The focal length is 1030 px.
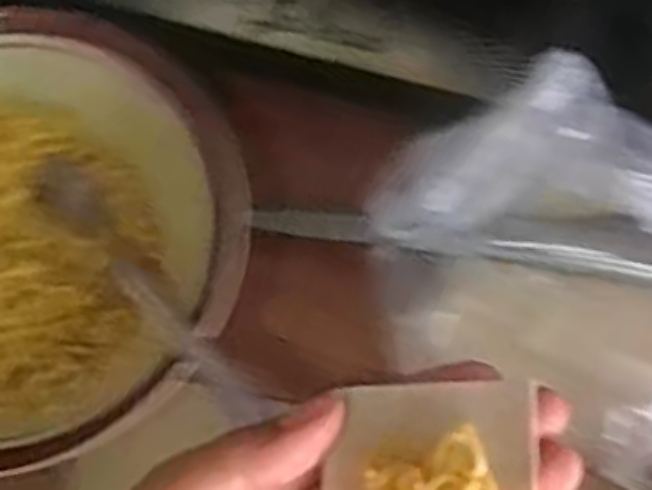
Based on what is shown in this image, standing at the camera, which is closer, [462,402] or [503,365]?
[462,402]

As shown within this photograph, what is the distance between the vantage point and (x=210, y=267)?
0.371 metres

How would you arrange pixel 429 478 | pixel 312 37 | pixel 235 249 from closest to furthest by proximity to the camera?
pixel 429 478, pixel 235 249, pixel 312 37

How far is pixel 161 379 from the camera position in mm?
357

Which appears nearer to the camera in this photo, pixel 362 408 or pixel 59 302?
pixel 362 408

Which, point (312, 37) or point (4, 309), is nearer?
point (4, 309)

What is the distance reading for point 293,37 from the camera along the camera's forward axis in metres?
0.415

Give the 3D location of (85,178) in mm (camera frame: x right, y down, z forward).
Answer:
(-96, -26, 405)

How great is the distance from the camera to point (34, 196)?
400 mm

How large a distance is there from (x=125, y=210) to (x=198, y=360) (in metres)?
0.078

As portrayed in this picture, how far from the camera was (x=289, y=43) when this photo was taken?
415mm

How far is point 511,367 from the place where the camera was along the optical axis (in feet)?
1.247

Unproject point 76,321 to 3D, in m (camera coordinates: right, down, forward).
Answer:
(-0.093, 0.028, 0.380)

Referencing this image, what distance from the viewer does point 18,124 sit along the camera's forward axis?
0.403 metres

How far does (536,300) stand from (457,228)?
0.040 metres

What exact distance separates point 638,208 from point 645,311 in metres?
0.075

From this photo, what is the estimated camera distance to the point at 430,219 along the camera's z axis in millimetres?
380

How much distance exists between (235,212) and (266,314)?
0.222 feet

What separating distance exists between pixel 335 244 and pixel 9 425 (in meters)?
0.140

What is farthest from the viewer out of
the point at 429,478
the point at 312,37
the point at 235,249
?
the point at 312,37

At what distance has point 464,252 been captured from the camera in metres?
0.388

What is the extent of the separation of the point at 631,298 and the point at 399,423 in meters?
0.174

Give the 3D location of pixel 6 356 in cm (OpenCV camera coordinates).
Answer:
(-11.7, 4.1, 37.4)
